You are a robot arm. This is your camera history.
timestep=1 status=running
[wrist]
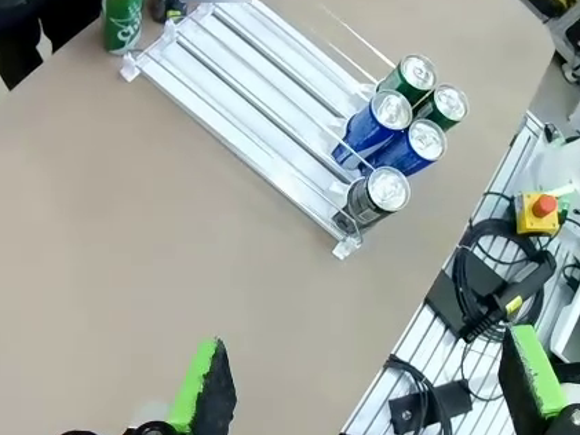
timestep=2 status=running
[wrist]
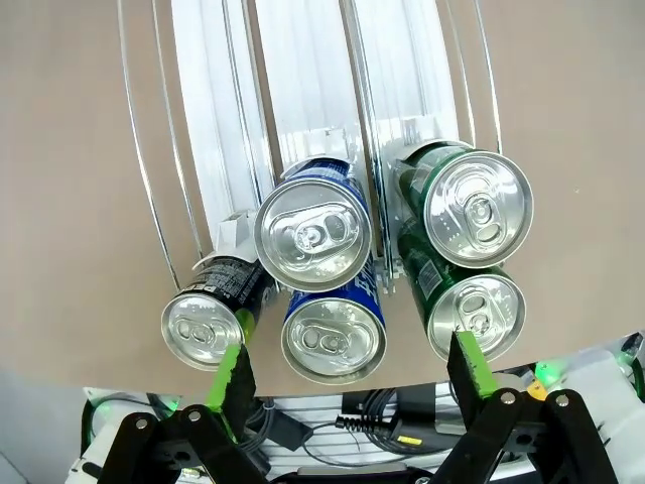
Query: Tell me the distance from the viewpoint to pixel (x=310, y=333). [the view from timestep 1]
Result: 0.598 m
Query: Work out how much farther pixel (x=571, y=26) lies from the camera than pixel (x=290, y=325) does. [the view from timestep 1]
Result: 1.558 m
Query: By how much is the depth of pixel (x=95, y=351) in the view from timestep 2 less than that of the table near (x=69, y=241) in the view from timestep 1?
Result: 0.173 m
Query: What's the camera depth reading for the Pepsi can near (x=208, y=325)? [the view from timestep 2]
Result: 0.194 m
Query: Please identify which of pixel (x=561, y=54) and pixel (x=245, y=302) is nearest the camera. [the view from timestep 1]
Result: pixel (x=245, y=302)
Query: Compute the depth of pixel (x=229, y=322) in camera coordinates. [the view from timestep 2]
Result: 0.192 m
